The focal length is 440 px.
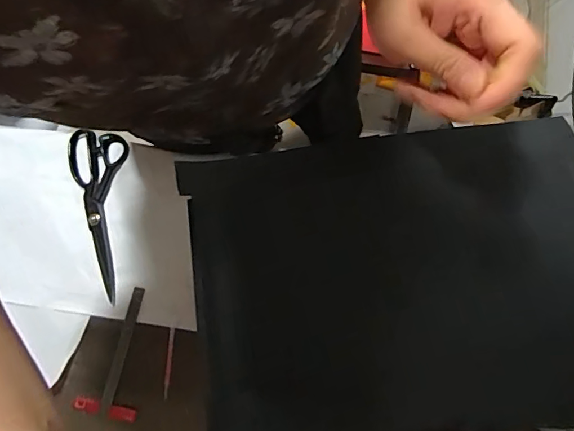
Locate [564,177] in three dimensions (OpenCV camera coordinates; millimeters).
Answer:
(199, -27, 290)

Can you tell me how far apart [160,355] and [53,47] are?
0.507m

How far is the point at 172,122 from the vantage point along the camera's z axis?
410 millimetres

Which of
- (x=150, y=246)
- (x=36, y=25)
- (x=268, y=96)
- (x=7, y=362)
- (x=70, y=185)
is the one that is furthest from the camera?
(x=70, y=185)

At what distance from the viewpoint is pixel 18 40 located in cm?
21.7

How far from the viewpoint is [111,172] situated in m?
0.672

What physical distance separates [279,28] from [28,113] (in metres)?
0.172

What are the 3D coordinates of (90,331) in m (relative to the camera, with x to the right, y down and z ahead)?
(-0.262, 0.155, 0.656)

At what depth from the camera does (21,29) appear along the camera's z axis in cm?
21.5

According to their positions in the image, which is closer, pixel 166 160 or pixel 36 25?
pixel 36 25

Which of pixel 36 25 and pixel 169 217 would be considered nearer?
pixel 36 25

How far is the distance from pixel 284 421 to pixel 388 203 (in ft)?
0.552

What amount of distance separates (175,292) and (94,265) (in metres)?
0.147

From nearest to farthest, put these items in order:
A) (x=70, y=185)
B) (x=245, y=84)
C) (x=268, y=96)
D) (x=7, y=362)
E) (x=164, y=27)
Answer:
(x=164, y=27) → (x=7, y=362) → (x=245, y=84) → (x=268, y=96) → (x=70, y=185)

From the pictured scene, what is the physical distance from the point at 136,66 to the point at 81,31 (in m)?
0.038

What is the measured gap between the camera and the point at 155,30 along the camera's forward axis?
25.1cm

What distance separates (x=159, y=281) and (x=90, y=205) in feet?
0.488

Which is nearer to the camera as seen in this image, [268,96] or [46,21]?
[46,21]

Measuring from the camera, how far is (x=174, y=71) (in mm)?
287

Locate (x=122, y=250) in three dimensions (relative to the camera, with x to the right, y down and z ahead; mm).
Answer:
(-229, 46, 668)

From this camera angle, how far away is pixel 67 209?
710 millimetres

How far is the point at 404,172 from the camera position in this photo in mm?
311

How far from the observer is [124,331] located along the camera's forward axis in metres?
0.655
